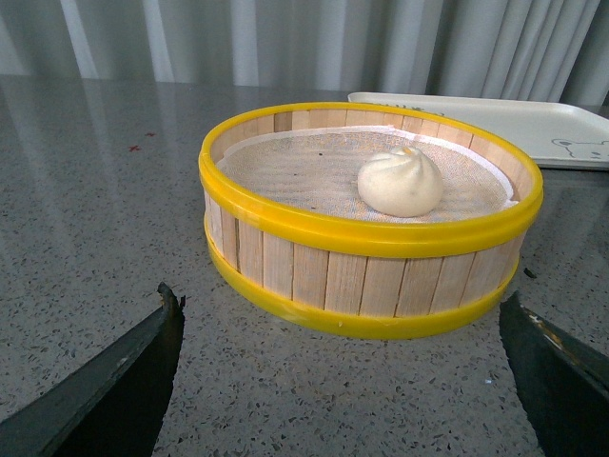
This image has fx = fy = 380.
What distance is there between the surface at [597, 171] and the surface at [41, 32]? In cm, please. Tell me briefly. Approximately 89.7 cm.
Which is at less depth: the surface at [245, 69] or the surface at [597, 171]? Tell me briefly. Pretty sure it's the surface at [597, 171].
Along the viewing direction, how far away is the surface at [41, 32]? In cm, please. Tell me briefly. The depth is 68.3 cm.
